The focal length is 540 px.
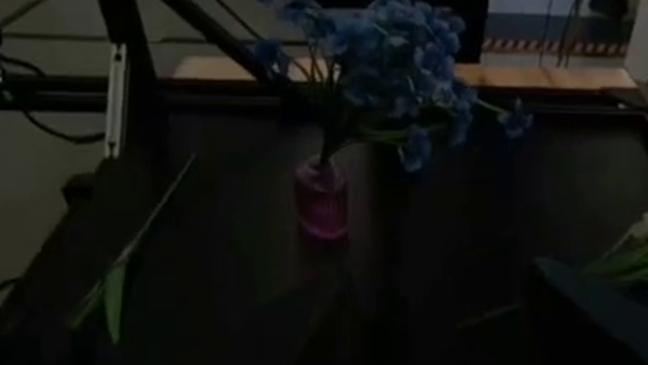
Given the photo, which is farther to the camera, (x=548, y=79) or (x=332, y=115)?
(x=548, y=79)

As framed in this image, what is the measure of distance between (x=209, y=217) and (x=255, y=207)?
53mm

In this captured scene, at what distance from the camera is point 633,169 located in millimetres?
669

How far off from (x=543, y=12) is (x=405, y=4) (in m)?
3.274

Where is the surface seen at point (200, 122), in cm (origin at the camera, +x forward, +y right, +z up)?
(79.8, -17.2, 8.5)

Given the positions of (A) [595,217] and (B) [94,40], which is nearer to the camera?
(A) [595,217]

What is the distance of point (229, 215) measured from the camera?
0.639m

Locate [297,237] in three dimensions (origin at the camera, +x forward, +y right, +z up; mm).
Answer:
(603, -27, -60)

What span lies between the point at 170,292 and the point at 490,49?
8.736 ft

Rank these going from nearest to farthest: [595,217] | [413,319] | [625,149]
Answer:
1. [413,319]
2. [595,217]
3. [625,149]

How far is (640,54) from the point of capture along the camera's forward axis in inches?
98.77

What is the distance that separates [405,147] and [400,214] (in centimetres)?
22.0

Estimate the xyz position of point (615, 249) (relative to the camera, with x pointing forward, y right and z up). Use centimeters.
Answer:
(53.9, 31.0, -7.1)

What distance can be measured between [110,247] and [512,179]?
0.475 meters

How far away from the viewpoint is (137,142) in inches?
30.05

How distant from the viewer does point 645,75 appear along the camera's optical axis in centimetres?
252.5

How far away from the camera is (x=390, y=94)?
1.257ft

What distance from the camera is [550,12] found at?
3150 millimetres

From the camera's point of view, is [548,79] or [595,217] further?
[548,79]

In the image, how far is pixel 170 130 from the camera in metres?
0.784

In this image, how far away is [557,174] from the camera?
2.194ft

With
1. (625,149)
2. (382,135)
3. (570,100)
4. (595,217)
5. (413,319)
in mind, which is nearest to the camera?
(382,135)

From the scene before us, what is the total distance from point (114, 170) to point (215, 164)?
4.88 inches
